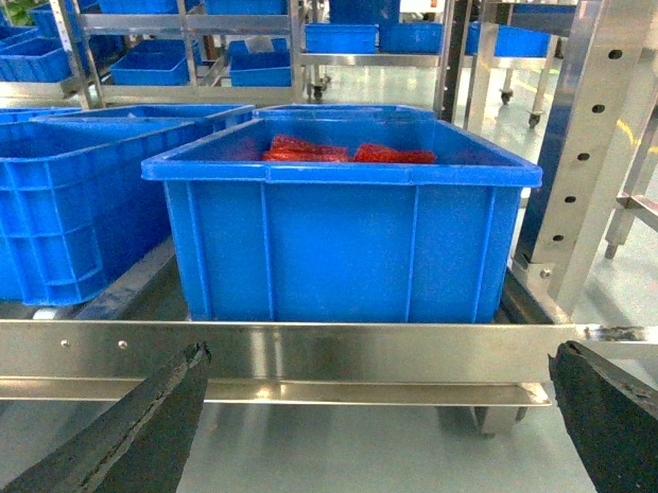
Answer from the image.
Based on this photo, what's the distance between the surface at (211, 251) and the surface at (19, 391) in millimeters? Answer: 256
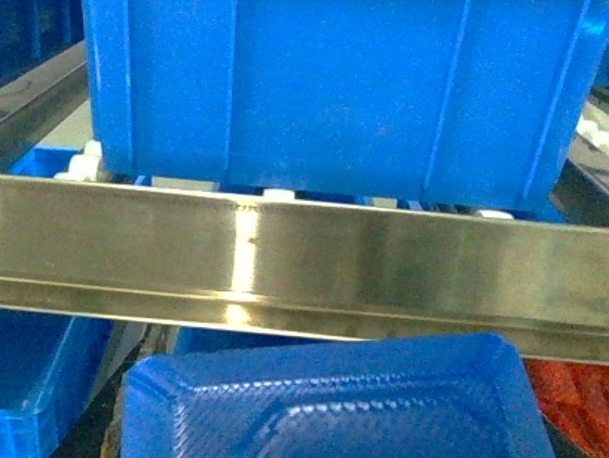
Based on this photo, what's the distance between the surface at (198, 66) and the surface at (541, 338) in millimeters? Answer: 274
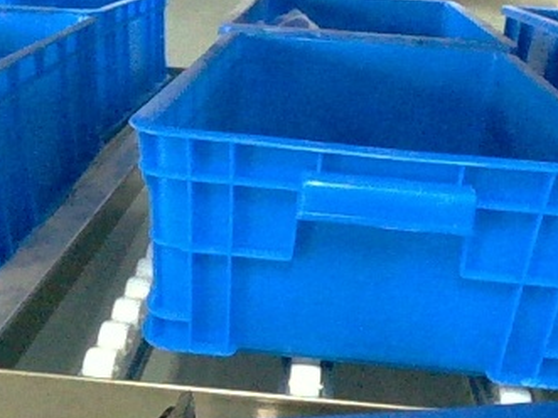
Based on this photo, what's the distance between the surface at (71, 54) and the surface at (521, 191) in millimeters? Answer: 529
